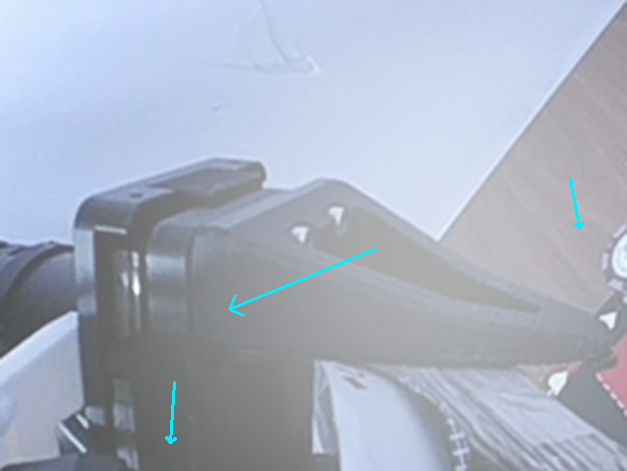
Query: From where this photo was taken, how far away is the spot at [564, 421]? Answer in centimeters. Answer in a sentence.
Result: The estimated depth of the spot at [564, 421] from the camera is 12.5 cm.
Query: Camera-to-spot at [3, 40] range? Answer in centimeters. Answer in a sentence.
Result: The camera depth at the spot at [3, 40] is 55.2 cm.
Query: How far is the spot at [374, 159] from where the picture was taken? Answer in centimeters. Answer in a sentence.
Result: The spot at [374, 159] appears at a camera distance of 64.3 cm.
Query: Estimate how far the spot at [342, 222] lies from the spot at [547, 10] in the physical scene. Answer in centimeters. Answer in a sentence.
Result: A string stretched from the spot at [547, 10] to the spot at [342, 222] would measure 47.9 cm.
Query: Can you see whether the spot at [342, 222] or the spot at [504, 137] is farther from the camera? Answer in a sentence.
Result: Of the spot at [342, 222] and the spot at [504, 137], the camera is farther from the spot at [504, 137].
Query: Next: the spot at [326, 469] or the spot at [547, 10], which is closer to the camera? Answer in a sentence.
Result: Out of the spot at [326, 469] and the spot at [547, 10], closest to the camera is the spot at [326, 469].
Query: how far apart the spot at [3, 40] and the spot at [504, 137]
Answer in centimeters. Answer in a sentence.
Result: The Euclidean distance from the spot at [3, 40] to the spot at [504, 137] measures 37.0 cm.
